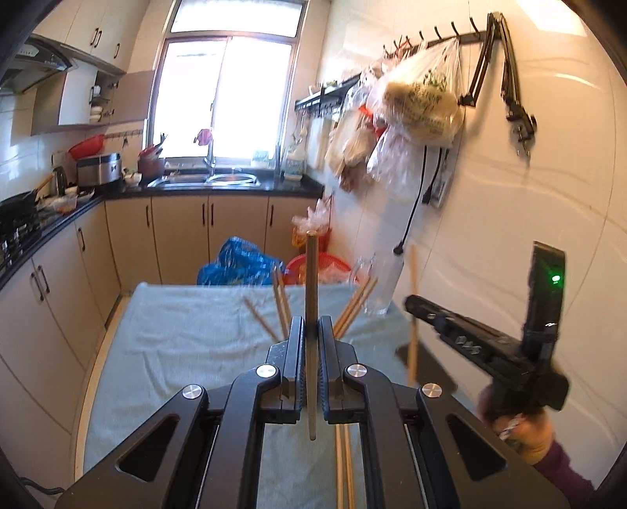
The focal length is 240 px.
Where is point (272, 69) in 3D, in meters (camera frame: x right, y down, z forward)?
(-0.325, -1.583, 1.501)

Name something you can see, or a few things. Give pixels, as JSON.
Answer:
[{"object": "chopstick", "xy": [312, 282]}]

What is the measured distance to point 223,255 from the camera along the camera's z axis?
0.97 meters

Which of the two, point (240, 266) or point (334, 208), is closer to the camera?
point (240, 266)

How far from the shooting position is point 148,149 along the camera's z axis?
128.7 cm

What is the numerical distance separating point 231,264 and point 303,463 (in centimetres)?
81.1

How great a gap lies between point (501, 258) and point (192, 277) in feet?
5.36

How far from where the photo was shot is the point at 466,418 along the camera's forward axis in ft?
0.17

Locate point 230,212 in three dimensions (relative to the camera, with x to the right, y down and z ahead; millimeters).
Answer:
(-490, -293, 1375)

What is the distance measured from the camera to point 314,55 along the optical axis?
4.742ft

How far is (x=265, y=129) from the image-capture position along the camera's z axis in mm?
1735

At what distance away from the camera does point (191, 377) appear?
1.136 feet

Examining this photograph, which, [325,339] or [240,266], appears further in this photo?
[240,266]

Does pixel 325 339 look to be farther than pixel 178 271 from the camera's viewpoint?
No

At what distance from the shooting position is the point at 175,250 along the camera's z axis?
136.2 centimetres

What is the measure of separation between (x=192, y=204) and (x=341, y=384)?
1.45m

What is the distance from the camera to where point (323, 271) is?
106.4 cm

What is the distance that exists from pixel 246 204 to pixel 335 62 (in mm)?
1172
